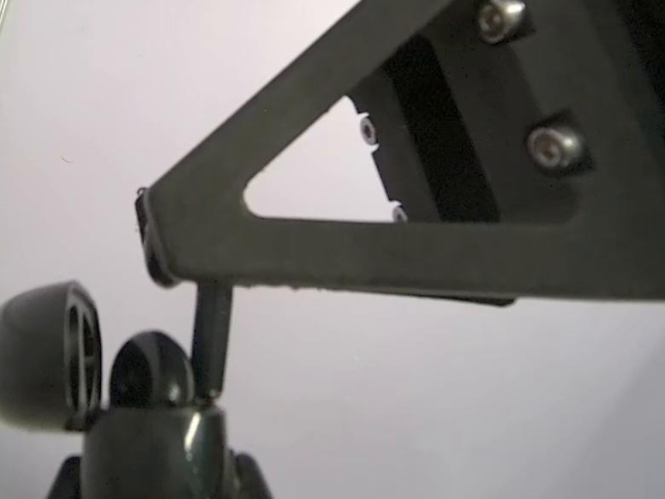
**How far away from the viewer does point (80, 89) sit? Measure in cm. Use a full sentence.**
In this image, the depth of point (80, 89) is roughly 67.8 centimetres.

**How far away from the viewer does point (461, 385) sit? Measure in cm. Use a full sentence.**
In this image, the depth of point (461, 385) is roughly 73.2 centimetres.

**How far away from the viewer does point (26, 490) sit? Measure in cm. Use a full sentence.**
In this image, the depth of point (26, 490) is roughly 69.9 centimetres.

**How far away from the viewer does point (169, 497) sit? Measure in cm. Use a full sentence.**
In this image, the depth of point (169, 497) is roughly 7.5 centimetres.

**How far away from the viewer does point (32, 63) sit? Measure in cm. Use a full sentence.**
In this image, the depth of point (32, 63) is roughly 67.0 centimetres.

